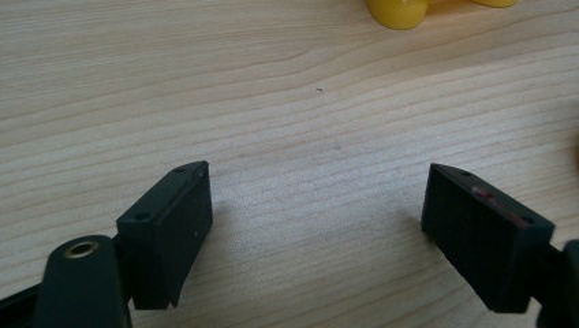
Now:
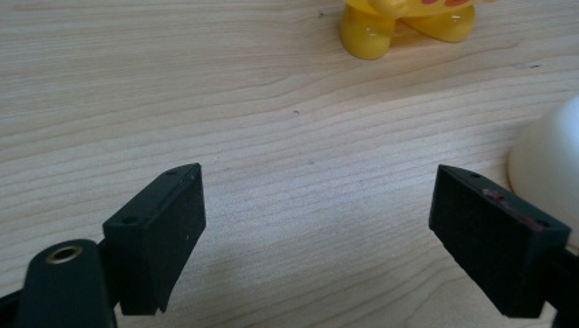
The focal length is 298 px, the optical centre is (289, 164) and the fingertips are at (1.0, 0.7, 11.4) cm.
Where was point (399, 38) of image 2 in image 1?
[437, 5]
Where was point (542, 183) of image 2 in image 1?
out of view
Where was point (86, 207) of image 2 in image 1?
[83, 199]
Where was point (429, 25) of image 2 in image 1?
out of view
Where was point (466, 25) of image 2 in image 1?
out of view
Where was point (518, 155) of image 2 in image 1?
out of view
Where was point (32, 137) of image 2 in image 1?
[26, 121]
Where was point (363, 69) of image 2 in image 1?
[396, 40]
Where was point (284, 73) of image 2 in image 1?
[305, 46]
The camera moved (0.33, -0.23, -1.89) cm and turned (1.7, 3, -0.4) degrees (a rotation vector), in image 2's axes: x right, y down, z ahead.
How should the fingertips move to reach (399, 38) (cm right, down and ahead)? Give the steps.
Same point in image 1: (437, 5)
Lens distortion: small
Without the rotation = (437, 5) rotated by (-1.7, -3, 0.4) degrees = (417, 21)
Parallax in x = 417 − 399 = 18 px
Pixels from centre = 417 − 289 = 128 px
Depth = (focal length × move right − pixels from centre × move ahead) ÷ parallax = (298 × 0.33 − 128 × (-1.89)) ÷ 18 = (98.34 − (-241.92)) ÷ 18 = 340.26 ÷ 18 = 18.9 cm
Right of the camera = (x − centre x) × depth ÷ focal length = (399 − 289) × 18.9 ÷ 298 = 7.0 cm
Down from the camera = (y − centre y) × depth ÷ focal length = (38 − 164) × 18.9 ÷ 298 = -8.0 cm
From the fingertips = (right, down, depth) − fingertips = (7.0, -8.0, 18.9) − (1.0, 0.7, 11.4) = (6.0, -8.7, 7.5) cm
Between the fingers? no
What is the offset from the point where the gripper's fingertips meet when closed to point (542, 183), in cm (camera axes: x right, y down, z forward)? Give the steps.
Same point in image 1: out of view, so can't triangulate
Depth ≈ 11.9 cm
Right of the camera = (x − centre x) × depth ÷ focal length = (542 − 289) × 11.9 ÷ 298 = 10.1 cm
Down from the camera = (y − centre y) × depth ÷ focal length = (183 − 164) × 11.9 ÷ 298 = 0.8 cm
From the fingertips = (right, down, depth) − fingertips = (10.1, 0.8, 11.9) − (1.0, 0.7, 11.4) = (9.1, 0.1, 0.5) cm
Between the fingers? no
